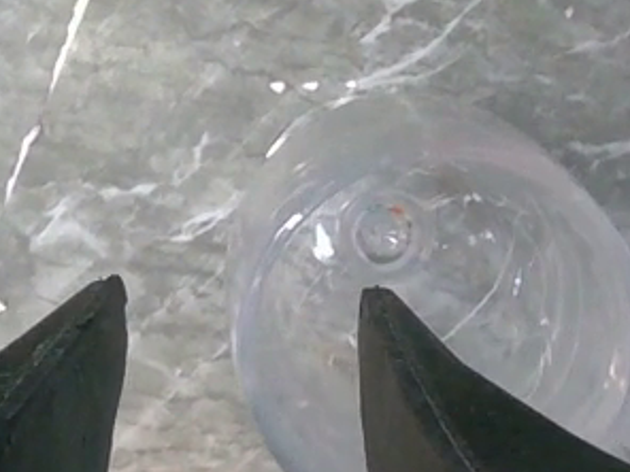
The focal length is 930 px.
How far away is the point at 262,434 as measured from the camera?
318 millimetres

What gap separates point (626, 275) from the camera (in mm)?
315

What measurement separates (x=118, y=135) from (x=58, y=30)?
3.9 cm

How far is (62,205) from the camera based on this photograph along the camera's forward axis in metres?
0.306

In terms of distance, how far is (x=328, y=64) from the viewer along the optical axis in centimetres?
30.1

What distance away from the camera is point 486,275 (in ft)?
1.029

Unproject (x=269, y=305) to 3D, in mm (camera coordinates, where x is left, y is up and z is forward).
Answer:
(16, -23, 312)

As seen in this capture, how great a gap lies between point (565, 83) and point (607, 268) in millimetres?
64

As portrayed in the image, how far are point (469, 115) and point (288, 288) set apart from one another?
0.272ft

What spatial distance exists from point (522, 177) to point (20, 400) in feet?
0.787

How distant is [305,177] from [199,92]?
45mm

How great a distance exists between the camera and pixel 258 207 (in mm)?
308

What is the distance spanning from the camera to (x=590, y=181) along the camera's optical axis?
31.0 cm

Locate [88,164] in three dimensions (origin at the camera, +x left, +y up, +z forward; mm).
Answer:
(76, 24, 304)

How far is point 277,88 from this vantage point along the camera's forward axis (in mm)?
302

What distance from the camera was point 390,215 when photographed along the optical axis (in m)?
0.310

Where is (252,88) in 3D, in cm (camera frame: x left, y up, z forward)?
(2.1, 4.9, 30.2)
